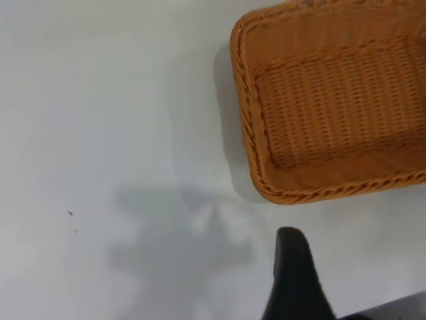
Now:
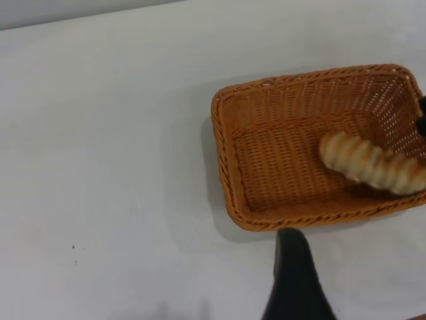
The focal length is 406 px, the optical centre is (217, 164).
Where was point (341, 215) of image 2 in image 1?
[390, 181]
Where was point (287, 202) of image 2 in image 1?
[319, 156]
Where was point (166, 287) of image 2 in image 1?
[180, 255]
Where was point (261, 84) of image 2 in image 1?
[297, 6]
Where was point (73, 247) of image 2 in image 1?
[70, 213]
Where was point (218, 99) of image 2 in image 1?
[240, 29]
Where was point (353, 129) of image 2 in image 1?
[404, 60]
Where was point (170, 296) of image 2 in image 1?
[185, 265]
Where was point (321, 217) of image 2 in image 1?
[367, 184]
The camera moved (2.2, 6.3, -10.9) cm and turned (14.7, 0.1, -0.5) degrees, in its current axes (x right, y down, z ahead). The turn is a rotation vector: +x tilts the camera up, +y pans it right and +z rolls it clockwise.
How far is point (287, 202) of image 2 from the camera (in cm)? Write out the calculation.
Same point in image 1: (319, 156)
Lens distortion: small
Corrected for the turn = (319, 156) rotated by (-14.7, -0.1, 0.5) degrees = (321, 263)
Parallax in y = 263 - 202 = 61 px
Pixels from centre = 263 - 164 = 99 px
Depth = (focal length * move down - pixels from centre * move ahead) / parallax = (406 * 6.3 - 99 * (-10.9)) / 61 = (2557.8 - (-1079.1)) / 61 = 3636.9 / 61 = 59.6 cm
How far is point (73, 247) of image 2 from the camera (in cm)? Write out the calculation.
Same point in image 1: (70, 213)
Lens distortion: small
Corrected for the turn = (70, 213) rotated by (-14.7, -0.1, 0.5) degrees = (58, 323)
Parallax in y = 323 - 247 = 76 px
Pixels from centre = 323 - 164 = 159 px
Depth = (focal length * move down - pixels from centre * move ahead) / parallax = (406 * 6.3 - 159 * (-10.9)) / 76 = (2557.8 - (-1733.1)) / 76 = 4290.9 / 76 = 56.5 cm
